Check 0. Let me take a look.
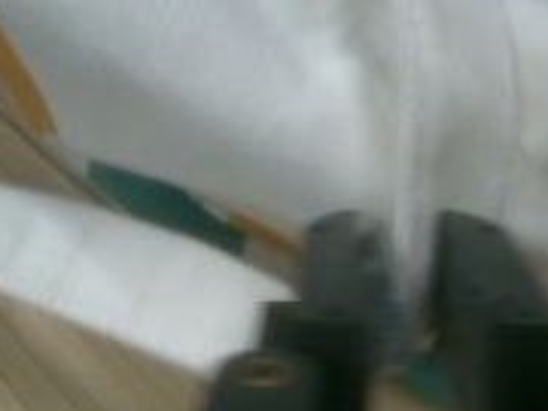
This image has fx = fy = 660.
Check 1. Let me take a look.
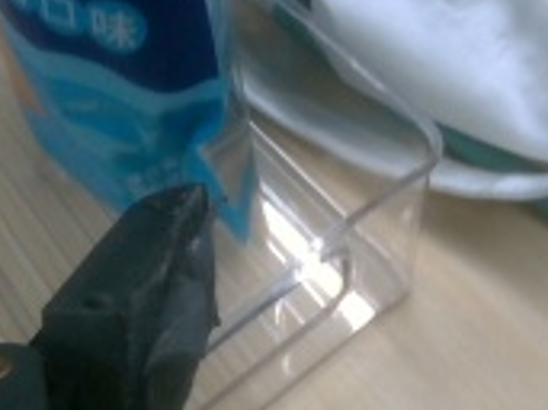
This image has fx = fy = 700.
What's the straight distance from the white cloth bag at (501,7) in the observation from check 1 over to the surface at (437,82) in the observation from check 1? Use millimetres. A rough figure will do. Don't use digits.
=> Thirty-six millimetres
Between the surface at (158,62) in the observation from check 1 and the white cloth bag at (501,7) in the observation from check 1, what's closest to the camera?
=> The surface at (158,62) in the observation from check 1
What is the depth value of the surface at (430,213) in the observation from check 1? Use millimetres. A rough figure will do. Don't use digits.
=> Two hundred fifty-five millimetres
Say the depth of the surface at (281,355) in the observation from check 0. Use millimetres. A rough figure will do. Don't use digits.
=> Seventy-two millimetres
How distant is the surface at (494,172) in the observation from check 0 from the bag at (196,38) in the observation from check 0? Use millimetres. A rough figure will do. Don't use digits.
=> Sixty millimetres
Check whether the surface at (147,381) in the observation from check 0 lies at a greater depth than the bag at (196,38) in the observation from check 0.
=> Yes
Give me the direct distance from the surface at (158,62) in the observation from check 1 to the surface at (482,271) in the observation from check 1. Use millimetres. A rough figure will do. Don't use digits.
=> One hundred thirty-five millimetres
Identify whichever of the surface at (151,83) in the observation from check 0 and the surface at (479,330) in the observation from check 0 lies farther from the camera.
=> The surface at (151,83) in the observation from check 0
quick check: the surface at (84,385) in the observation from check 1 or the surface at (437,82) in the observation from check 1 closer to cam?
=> The surface at (84,385) in the observation from check 1
